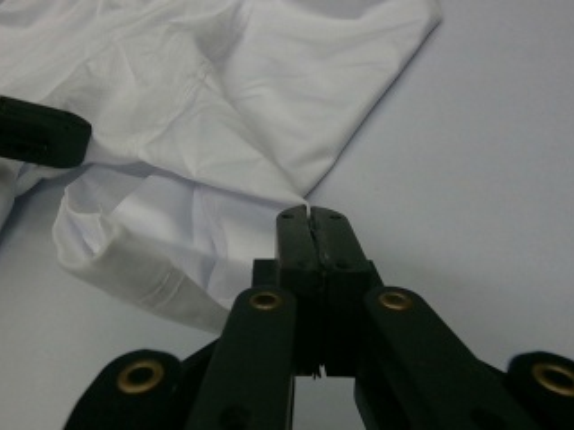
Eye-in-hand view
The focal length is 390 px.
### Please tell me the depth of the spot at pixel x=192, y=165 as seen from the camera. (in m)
0.186

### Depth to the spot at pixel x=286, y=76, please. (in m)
0.242

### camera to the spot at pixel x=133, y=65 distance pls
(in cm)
26.2

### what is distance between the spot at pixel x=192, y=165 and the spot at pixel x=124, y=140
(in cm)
6.0

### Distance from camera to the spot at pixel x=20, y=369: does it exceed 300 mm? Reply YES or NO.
NO

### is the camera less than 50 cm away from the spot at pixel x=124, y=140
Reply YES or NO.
YES

